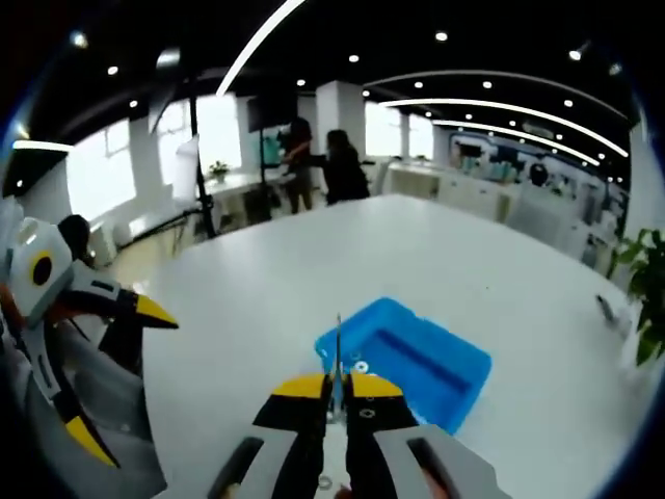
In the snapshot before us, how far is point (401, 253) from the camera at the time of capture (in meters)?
0.52

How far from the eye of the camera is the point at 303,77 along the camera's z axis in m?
2.98

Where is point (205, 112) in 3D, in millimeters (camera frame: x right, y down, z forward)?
(-2372, -2772, 2772)

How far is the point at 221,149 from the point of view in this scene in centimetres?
331.1

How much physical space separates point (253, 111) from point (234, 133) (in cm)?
251.6

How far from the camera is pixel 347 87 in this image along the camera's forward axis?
2995 mm

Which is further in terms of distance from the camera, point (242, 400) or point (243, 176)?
point (243, 176)

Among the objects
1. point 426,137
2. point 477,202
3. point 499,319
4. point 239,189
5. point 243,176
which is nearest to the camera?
point 499,319

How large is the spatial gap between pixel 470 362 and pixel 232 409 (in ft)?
0.93

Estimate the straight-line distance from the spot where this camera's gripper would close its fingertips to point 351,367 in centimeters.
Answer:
14.4

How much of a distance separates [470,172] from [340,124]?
10.020 feet

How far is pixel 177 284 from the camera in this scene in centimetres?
42.2

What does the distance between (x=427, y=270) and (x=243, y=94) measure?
4.63m

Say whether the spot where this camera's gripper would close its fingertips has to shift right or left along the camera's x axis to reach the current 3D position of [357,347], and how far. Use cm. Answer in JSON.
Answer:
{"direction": "right", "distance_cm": 2.6}

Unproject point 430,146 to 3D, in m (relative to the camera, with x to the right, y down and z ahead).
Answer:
(2.665, -3.332, 5.121)

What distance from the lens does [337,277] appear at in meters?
0.44

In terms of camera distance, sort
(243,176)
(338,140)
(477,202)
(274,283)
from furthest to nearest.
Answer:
1. (243,176)
2. (477,202)
3. (338,140)
4. (274,283)

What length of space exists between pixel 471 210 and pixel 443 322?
94.83 inches

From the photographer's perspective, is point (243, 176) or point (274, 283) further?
point (243, 176)

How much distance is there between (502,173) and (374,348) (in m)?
5.32

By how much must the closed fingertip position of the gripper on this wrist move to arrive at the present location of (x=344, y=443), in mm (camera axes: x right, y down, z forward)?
(5, 118, 44)

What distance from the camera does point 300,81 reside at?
3.13 meters

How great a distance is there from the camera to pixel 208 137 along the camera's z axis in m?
3.04

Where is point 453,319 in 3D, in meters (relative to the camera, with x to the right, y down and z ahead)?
(0.194, 0.090, 0.318)

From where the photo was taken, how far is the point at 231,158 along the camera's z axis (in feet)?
11.50

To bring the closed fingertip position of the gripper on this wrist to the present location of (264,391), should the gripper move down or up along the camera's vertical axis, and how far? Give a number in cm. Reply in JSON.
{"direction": "down", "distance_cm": 8.9}

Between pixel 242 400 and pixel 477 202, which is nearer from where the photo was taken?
pixel 242 400
